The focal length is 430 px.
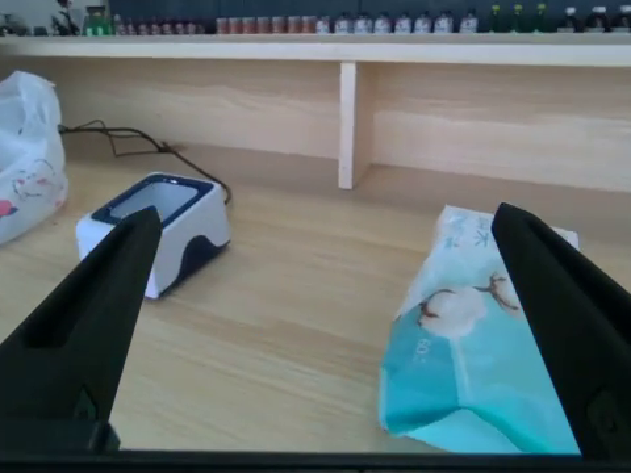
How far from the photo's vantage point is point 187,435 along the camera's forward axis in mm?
262

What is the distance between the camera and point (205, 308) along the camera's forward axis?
0.361 metres

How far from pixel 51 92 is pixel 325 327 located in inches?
20.35

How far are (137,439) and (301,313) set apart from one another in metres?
0.149

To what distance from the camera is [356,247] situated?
1.429ft

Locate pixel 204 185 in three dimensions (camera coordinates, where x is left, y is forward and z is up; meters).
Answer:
(0.108, 0.412, 0.048)

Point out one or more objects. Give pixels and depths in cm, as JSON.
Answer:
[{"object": "pack", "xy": [471, 343], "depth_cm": 23.2}]

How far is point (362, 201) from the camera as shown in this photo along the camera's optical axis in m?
0.521

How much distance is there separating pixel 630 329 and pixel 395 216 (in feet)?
1.338

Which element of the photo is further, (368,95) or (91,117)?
(91,117)

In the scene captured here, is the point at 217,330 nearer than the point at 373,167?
Yes

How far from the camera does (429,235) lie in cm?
45.1

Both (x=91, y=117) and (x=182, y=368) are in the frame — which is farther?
(x=91, y=117)

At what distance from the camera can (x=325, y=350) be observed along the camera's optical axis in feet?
1.041

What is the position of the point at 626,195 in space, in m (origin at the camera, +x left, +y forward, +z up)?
(-0.360, 0.511, 0.048)

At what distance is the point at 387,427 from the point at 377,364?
7.7cm

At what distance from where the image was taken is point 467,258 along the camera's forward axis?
0.298 metres

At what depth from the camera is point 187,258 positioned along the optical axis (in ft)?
1.269
